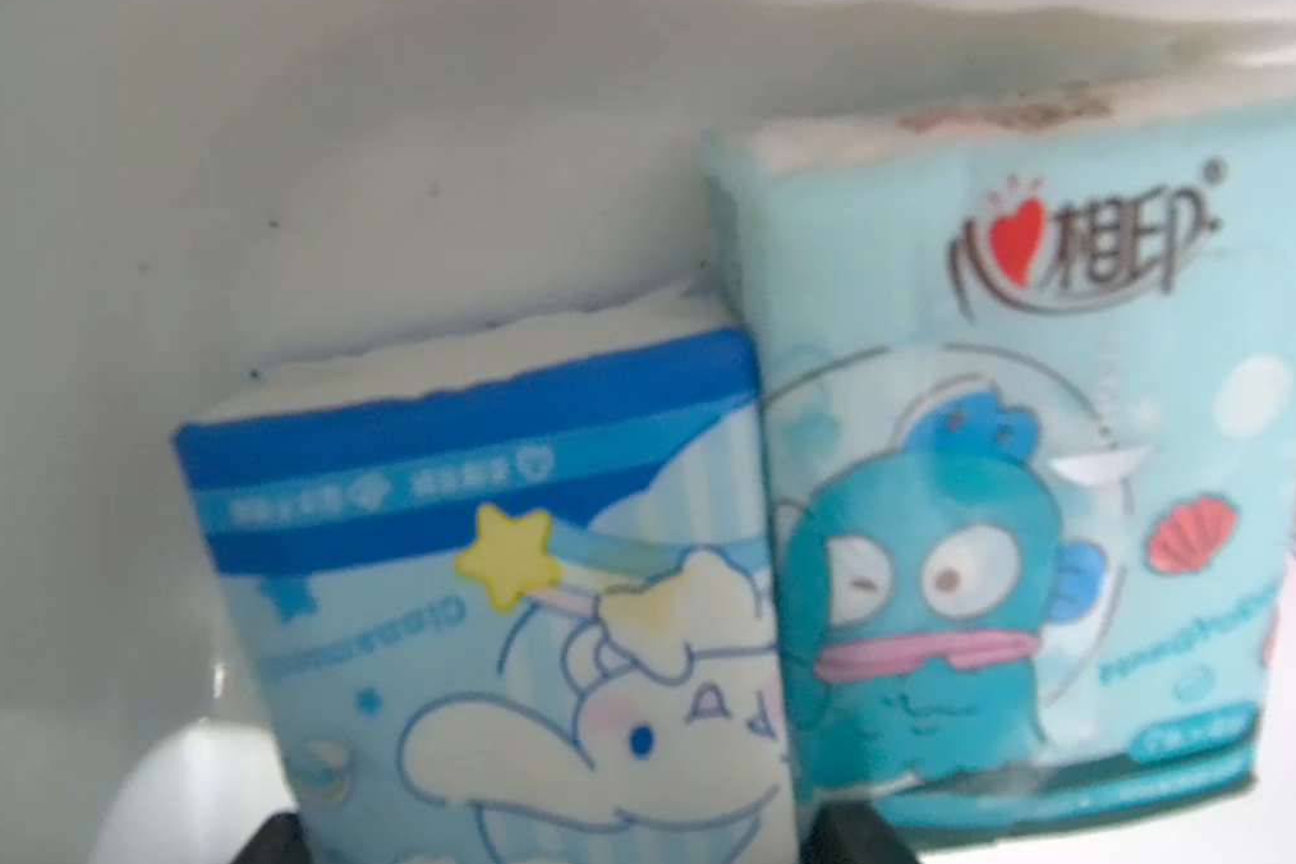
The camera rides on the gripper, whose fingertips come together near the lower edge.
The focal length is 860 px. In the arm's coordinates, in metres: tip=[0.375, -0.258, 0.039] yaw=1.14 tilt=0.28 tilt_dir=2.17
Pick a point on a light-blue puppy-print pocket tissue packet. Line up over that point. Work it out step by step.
Light-blue puppy-print pocket tissue packet: at (510, 657)
Going straight down, the gripper lands at: (567, 844)
Error right in the image ≈ -0.007 m
Error up in the image ≈ 0.029 m
Image right, in the arm's axes = (cos(yaw), sin(yaw)) = (cos(1.14), sin(1.14)) = (0.418, 0.909)
Image up, in the arm's axes = (-sin(yaw), cos(yaw)) = (-0.909, 0.418)
Move = error right · image right + error up · image up = -0.007 · (0.418, 0.909) + 0.029 · (-0.909, 0.418) = (-0.029, 0.006) m
Goal = tip + move = (0.375, -0.258) + (-0.029, 0.006) = (0.346, -0.252) m
Length of the move = √((-0.029)² + 0.006²) = 0.030 m
Already lined up (within 0.02 m)? 0.030 ≥ 0.02, so no
